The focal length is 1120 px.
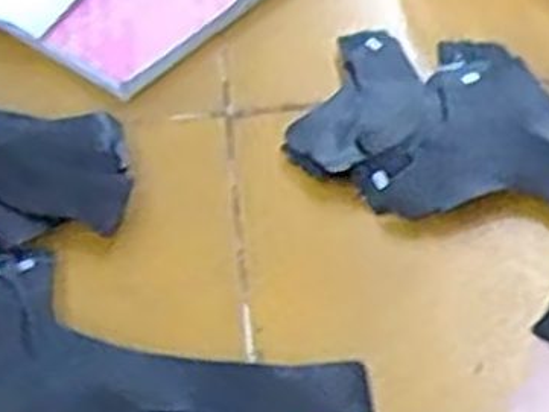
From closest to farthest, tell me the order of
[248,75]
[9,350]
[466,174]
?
1. [9,350]
2. [466,174]
3. [248,75]

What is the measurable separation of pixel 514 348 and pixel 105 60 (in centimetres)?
26.0

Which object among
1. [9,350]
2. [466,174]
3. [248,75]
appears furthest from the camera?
[248,75]

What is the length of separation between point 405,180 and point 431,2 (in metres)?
0.164

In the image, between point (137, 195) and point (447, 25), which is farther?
point (447, 25)

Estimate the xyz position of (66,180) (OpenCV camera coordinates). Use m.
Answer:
(-0.098, -0.012, 0.534)

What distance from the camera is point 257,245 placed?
1.704 feet

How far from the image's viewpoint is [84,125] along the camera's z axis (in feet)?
1.814

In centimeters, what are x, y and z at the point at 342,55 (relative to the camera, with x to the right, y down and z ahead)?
(3.6, -7.8, 59.0)

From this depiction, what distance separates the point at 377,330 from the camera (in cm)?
48.2

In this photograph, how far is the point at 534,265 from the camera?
50.2cm

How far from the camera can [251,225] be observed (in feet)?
1.730

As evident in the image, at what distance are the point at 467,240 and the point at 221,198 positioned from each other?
11.8 centimetres

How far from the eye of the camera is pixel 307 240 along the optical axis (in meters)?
0.521

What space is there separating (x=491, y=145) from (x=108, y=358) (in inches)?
8.03

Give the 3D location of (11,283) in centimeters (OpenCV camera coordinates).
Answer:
(-11.6, 3.4, 49.7)

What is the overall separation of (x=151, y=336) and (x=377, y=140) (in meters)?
0.148

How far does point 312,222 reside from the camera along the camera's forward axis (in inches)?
20.86

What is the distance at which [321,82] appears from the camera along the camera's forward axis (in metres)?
0.598

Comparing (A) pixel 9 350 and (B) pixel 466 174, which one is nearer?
(A) pixel 9 350

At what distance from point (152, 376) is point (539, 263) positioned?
7.06 inches

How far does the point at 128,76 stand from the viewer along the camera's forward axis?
0.582 metres

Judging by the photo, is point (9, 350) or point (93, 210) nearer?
point (9, 350)
